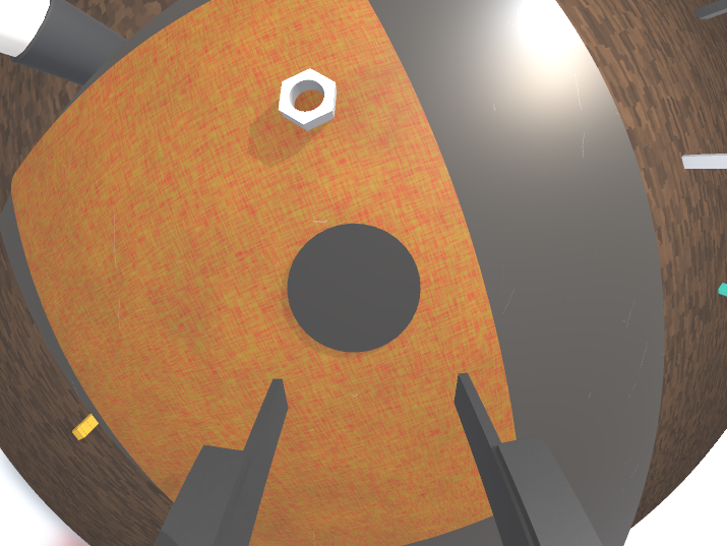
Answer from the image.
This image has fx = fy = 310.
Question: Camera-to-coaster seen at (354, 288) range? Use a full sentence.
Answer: From the viewpoint of this photo, the coaster seen at (354, 288) is 19.6 cm away.

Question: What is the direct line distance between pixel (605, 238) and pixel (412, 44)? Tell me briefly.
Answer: The distance from pixel (605, 238) to pixel (412, 44) is 21.3 cm.

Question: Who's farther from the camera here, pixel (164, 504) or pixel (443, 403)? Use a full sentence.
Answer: As for pixel (164, 504) and pixel (443, 403), the farther away is pixel (164, 504).

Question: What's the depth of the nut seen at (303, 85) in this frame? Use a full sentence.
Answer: Seen from the camera, the nut seen at (303, 85) lies at a depth of 16.2 cm.

